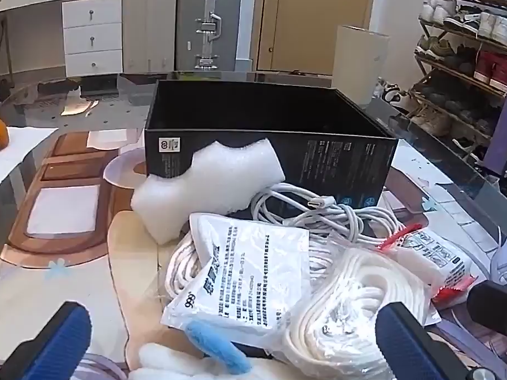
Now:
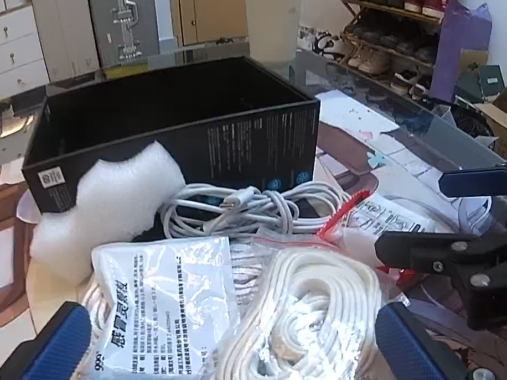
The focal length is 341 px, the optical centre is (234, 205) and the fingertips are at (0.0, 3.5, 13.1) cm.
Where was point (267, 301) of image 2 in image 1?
[338, 281]
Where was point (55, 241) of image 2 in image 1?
[159, 199]
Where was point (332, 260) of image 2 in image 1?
[390, 264]
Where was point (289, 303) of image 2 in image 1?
[355, 287]
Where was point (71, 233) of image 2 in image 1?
[176, 196]
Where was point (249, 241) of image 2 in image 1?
[321, 240]
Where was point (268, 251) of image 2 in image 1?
[339, 249]
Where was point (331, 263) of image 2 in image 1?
[389, 267]
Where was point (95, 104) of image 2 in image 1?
[200, 98]
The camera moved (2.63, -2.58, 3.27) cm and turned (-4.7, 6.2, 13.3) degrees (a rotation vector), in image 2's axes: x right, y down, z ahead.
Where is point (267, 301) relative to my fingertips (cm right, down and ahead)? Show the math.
Same point in image 1: (338, 281)
Lens distortion: small
Corrected for the turn = (338, 281) rotated by (4.7, -6.2, -13.3) degrees = (309, 230)
Shift in y = 230 − 301 = -71 px
Pixels from centre = 230 − 205 = 25 px
Depth = (focal length × move down − pixels from centre × move ahead) / shift = (341 × (-2.58) − 25 × 3.27) / (-71) = (-879.78 − 81.75) / (-71) = -961.53 / (-71) = 13.5 cm
Right of the camera = (x − centre x) × depth / focal length = (267 − 234) × 13.5 / 341 = 1.3 cm
Down from the camera = (y − centre y) × depth / focal length = (301 − 205) × 13.5 / 341 = 3.8 cm
Offset = (right, down, depth) − fingertips = (1.3, 3.8, 13.5) − (0.0, 3.5, 13.1) = (1.3, 0.3, 0.4) cm
Would the fingertips close on that exact spot? yes
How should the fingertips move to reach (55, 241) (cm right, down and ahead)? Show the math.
Same point in image 1: (159, 199)
Lens distortion: too large to triangulate
Depth by eye ≈ 16.0 cm
Right of the camera ≈ -9.4 cm
Down from the camera ≈ 1.9 cm
Offset = (right, down, depth) − fingertips = (-9.4, 1.9, 16.0) − (0.0, 3.5, 13.1) = (-9.4, -1.6, 2.9) cm
Would the fingertips close on that exact spot? no
